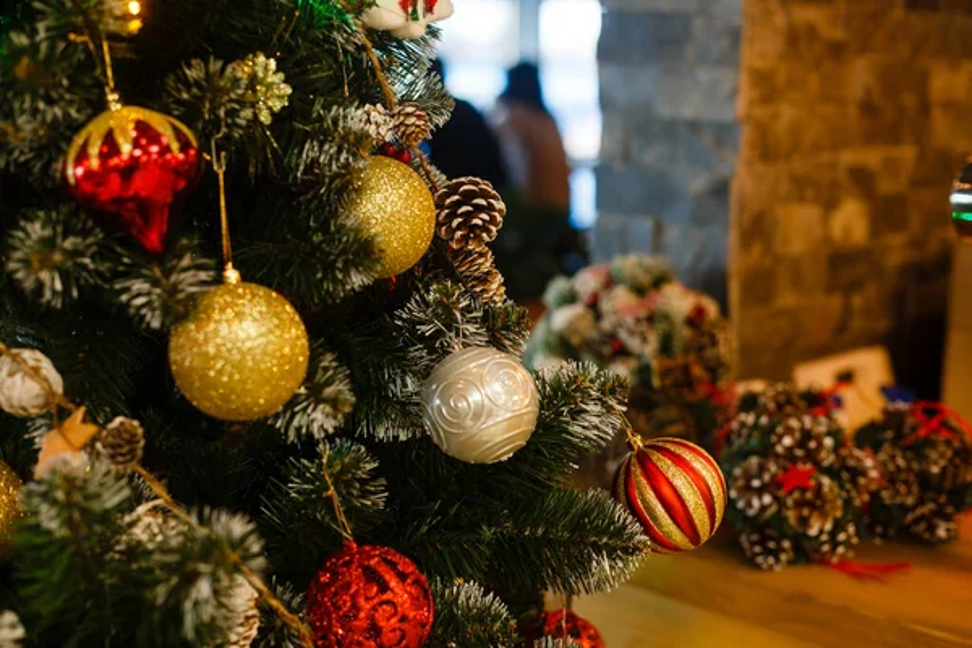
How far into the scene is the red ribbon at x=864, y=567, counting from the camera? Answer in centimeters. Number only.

144.2

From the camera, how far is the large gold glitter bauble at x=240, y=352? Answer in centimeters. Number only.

87.0

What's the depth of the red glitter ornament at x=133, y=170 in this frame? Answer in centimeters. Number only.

85.6

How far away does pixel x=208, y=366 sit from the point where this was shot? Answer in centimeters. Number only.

87.0

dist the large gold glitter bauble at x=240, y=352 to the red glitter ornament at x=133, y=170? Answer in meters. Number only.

0.116

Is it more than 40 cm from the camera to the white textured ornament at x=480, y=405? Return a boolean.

True

